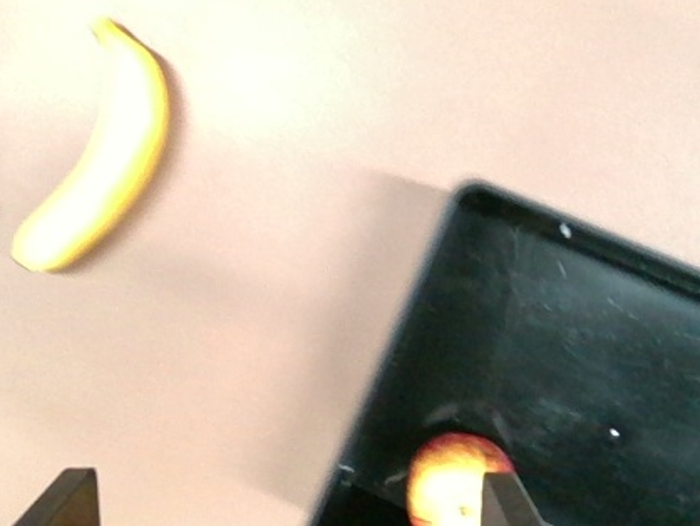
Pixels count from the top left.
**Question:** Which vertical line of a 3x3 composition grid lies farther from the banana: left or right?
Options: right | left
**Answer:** right

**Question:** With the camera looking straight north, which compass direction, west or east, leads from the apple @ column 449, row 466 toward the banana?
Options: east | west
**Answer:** west

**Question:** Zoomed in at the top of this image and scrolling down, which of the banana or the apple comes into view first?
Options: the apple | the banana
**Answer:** the banana

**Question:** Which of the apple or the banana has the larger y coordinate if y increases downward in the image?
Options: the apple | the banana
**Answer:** the apple

